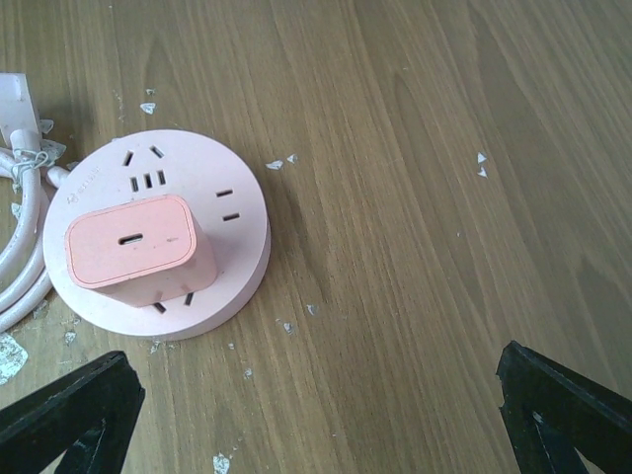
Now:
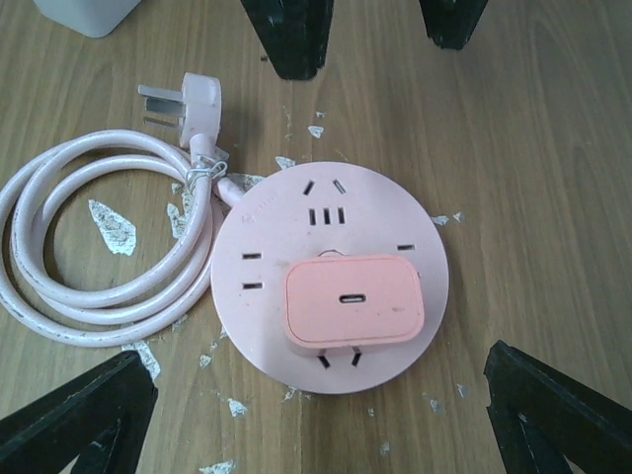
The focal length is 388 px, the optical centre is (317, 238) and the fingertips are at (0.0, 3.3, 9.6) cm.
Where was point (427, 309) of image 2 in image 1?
[248, 242]
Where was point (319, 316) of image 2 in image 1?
[101, 260]
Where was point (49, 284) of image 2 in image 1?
out of view
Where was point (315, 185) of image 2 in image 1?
[134, 155]
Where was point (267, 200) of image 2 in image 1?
[89, 178]
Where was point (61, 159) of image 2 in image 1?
out of view
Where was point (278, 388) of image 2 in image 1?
[143, 345]
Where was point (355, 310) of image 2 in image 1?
[134, 248]
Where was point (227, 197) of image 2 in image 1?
[60, 185]
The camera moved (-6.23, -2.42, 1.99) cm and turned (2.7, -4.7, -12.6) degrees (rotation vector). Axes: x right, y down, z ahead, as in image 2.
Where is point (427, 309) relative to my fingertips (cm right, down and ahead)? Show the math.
Match in image 1: (248, 242)
Lens distortion: small
With the camera's turn undone = (248, 242) rotated by (-2.7, 4.7, 12.6) degrees = (279, 248)
Disparity in x = 279 − 427 = -148 px
Pixels from centre = 279 − 317 = -38 px
Depth = (focal length × move right − pixels from centre × move ahead) ÷ disparity = (388 × (-6.23) − (-38) × 1.99) ÷ (-148) = (-2417.24 − (-75.62)) ÷ (-148) = -2341.62 ÷ (-148) = 15.8 cm
Right of the camera = (x − centre x) × depth ÷ focal length = (427 − 317) × 15.8 ÷ 388 = 4.5 cm
Down from the camera = (y − centre y) × depth ÷ focal length = (309 − 238) × 15.8 ÷ 388 = 2.9 cm
From the fingertips = (right, down, depth) − fingertips = (4.5, 2.9, 15.8) − (0.0, 3.3, 9.6) = (4.5, -0.4, 6.2) cm
Is that point where the fingertips would close? no
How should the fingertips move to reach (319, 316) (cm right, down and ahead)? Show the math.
Match in image 1: (101, 260)
Lens distortion: small
With the camera's turn undone = (101, 260) rotated by (-2.7, 4.7, 12.6) degrees = (139, 235)
Disparity in x = 139 − 319 = -180 px
Pixels from centre = 139 − 317 = -178 px
Depth = (focal length × move right − pixels from centre × move ahead) ÷ disparity = (388 × (-6.23) − (-178) × 1.99) ÷ (-180) = (-2417.24 − (-354.22)) ÷ (-180) = -2063.02 ÷ (-180) = 11.5 cm
Right of the camera = (x − centre x) × depth ÷ focal length = (319 − 317) × 11.5 ÷ 388 = 0.1 cm
Down from the camera = (y − centre y) × depth ÷ focal length = (316 − 238) × 11.5 ÷ 388 = 2.3 cm
From the fingertips = (right, down, depth) − fingertips = (0.1, 2.3, 11.5) − (0.0, 3.3, 9.6) = (0.1, -1.0, 1.9) cm
Is that point where the fingertips would close? no
